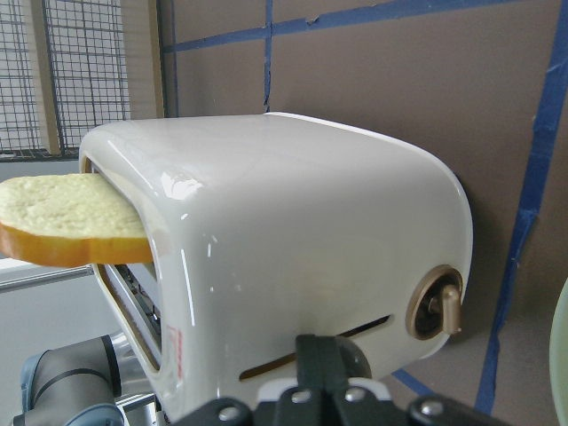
Guess how far pixel <478, 74> is from the lens.
[A] 210mm
[B] 426mm
[C] 104mm
[D] 863mm
[A] 210mm

How far from the camera would you say the round knob at <435, 306> is?
[A] 201mm
[B] 138mm
[C] 65mm
[D] 95mm
[A] 201mm

Could you tell me how far apart pixel <299, 104> and the round knob at <435, 306> really are?
[A] 447mm
[B] 206mm
[B] 206mm

what depth is pixel <209, 409> at
[A] 440mm
[B] 902mm
[C] 105mm
[D] 215mm
[C] 105mm

How much is the distance from pixel <478, 74> to pixel <346, 406>?
[A] 305mm
[B] 62mm
[C] 105mm
[D] 179mm
[D] 179mm

Who's closer to the camera, pixel <299, 104> or pixel <189, 245>?
[A] pixel <299, 104>
[B] pixel <189, 245>
[B] pixel <189, 245>

